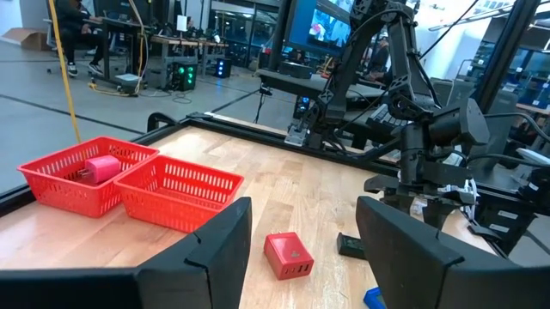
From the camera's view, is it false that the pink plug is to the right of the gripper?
yes

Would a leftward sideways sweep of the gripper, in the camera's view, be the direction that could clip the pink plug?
yes

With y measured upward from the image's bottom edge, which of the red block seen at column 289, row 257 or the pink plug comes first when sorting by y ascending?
the red block

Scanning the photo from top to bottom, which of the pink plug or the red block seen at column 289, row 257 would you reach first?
the pink plug

